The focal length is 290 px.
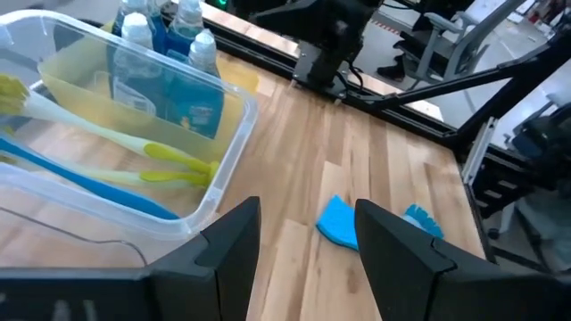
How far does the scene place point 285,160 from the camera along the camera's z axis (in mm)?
486

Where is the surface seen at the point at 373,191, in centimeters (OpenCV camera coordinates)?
(15.1, 5.0, 50.9)

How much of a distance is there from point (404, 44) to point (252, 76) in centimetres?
185.4

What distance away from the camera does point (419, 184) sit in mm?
568

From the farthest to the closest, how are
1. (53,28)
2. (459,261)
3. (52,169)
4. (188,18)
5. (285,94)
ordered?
(285,94), (188,18), (53,28), (52,169), (459,261)

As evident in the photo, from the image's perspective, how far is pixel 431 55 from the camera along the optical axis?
74.91 inches

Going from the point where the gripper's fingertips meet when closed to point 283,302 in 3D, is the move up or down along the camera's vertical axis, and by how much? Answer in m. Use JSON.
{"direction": "down", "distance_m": 0.145}

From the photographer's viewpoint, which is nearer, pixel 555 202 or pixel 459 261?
pixel 459 261

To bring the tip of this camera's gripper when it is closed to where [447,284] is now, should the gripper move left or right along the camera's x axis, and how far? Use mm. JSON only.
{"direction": "right", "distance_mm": 22}

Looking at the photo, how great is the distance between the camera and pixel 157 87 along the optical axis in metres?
0.348

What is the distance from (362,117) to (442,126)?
0.217 metres

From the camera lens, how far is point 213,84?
31.5 cm

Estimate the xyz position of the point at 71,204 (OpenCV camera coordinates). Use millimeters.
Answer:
(-142, 28, 189)

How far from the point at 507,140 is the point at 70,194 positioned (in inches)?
86.86

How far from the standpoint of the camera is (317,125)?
22.79 inches

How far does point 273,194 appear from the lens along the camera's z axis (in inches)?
17.05

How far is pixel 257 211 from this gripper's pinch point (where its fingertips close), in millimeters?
25

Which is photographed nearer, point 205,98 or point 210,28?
point 205,98

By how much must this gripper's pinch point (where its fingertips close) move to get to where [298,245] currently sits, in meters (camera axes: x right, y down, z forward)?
(0.005, 0.093, 0.283)

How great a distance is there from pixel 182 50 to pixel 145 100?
0.106 metres

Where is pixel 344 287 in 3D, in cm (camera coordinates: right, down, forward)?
(7.5, 16.2, 37.5)

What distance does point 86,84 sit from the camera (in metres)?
0.350

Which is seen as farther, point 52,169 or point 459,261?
point 52,169

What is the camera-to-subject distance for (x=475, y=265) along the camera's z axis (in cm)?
6.1

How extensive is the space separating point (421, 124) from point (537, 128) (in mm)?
1400

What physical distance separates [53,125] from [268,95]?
1.156 ft

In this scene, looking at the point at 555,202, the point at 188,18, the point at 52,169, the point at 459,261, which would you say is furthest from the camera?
the point at 555,202
